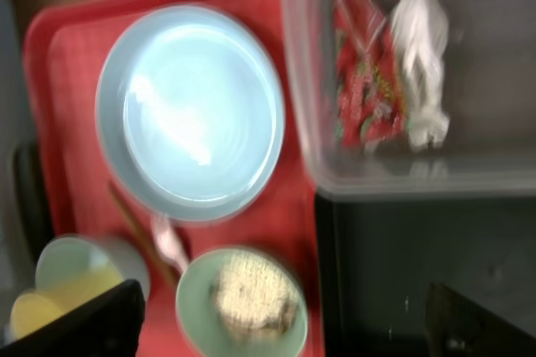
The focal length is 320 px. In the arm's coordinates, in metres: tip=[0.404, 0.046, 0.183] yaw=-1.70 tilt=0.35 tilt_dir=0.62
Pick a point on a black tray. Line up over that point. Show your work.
Black tray: at (511, 249)
Where the gripper would land: (337, 182)
Offset right in the image: about 0.135 m
Offset up in the image: about -0.045 m
Image right, in the arm's axes = (cos(yaw), sin(yaw)) = (cos(-1.70), sin(-1.70)) = (-0.129, -0.992)
Image up, in the arm's axes = (-sin(yaw), cos(yaw)) = (0.992, -0.129)
Move = offset right * image right + offset up * image up = 0.135 * (-0.129, -0.992) + (-0.045) * (0.992, -0.129) = (-0.062, -0.128) m
Goal = tip + move = (0.404, 0.046) + (-0.062, -0.128) = (0.342, -0.082) m
Length of the move = sqrt((-0.062)^2 + (-0.128)^2) = 0.142 m
Lined up to begin with (within 0.02 m)? 0.142 >= 0.02, so no
